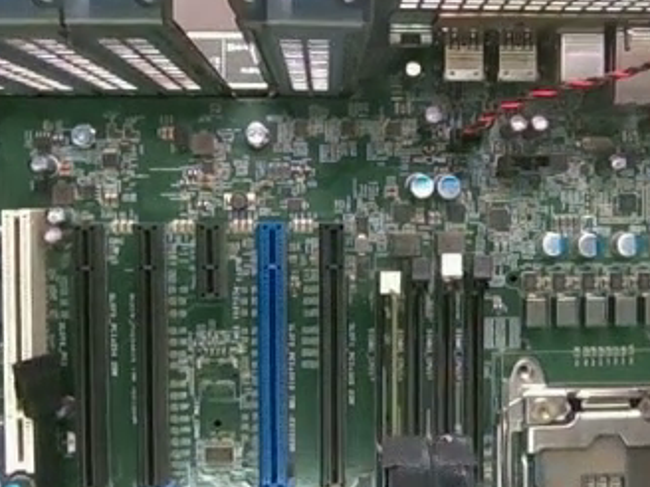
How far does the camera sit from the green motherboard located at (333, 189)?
26.8 cm.

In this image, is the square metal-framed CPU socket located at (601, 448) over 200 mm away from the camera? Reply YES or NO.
YES.

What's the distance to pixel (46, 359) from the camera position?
Around 25.5 cm.

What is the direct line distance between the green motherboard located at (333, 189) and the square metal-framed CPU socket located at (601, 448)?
Around 13.0 cm.

